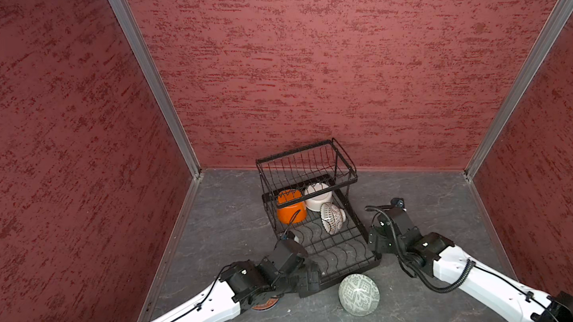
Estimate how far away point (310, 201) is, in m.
1.05
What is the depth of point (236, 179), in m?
1.21
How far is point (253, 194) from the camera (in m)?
1.15
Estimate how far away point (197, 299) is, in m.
0.48
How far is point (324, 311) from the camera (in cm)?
86.3
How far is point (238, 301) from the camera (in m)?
0.50
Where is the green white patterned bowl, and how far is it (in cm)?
(360, 295), 86.4 cm
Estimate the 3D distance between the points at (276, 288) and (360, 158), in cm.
78.3
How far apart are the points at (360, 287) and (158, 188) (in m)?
0.75
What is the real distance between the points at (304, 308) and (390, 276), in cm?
29.6
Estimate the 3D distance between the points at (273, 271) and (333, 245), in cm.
43.9
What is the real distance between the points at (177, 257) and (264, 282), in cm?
59.3
